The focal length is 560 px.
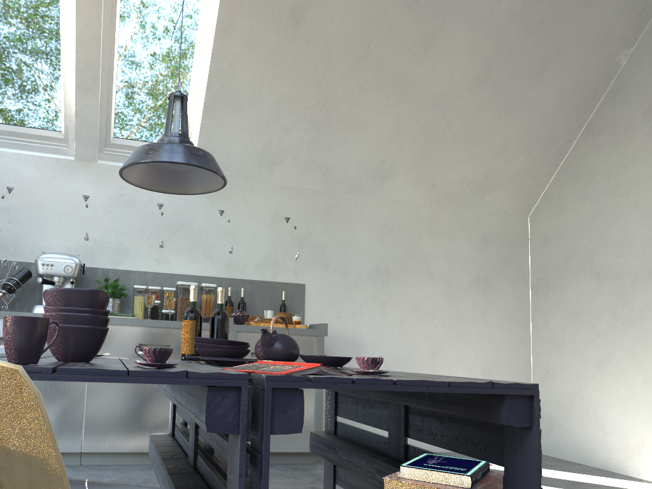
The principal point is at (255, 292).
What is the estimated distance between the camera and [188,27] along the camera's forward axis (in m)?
4.21

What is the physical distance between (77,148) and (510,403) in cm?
399

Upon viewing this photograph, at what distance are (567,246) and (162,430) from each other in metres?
4.04

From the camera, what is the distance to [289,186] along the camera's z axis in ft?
16.6

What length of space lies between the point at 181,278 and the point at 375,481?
2907 mm

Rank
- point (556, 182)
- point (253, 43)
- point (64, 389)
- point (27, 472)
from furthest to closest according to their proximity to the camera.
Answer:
point (556, 182) → point (253, 43) → point (64, 389) → point (27, 472)

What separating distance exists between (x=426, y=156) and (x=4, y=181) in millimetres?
3626

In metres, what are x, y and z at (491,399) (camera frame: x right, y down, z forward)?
(0.64, 0.30, 1.54)

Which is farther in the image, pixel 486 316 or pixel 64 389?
pixel 486 316

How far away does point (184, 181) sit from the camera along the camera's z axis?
242cm

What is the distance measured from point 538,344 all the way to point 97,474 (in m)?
4.28

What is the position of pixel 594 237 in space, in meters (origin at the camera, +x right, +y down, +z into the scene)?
(2.98, -0.48, 4.91)

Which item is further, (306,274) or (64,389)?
(306,274)

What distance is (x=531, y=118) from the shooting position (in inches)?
195

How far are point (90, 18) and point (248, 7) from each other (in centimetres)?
112

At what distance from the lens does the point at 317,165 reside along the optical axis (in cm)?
496

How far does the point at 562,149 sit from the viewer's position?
5218 millimetres

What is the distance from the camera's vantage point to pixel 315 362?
91.5 inches

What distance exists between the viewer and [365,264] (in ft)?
17.0

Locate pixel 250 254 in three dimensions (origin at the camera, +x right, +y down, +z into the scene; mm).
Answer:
(-55, -332, 4902)

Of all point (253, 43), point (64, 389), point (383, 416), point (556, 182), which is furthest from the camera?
point (556, 182)

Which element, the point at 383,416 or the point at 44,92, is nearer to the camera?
the point at 383,416

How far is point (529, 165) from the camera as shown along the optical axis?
5.28 metres
